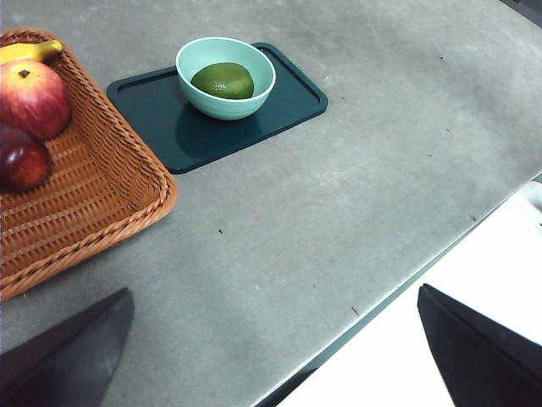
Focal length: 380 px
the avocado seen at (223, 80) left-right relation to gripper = Left.
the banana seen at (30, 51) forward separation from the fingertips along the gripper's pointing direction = 324 millimetres.
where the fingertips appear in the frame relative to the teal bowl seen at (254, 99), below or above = Below.
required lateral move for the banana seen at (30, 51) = Left.
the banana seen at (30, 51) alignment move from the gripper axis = Left: 257 millimetres, up: 79 millimetres.
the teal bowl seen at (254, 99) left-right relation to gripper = Left.
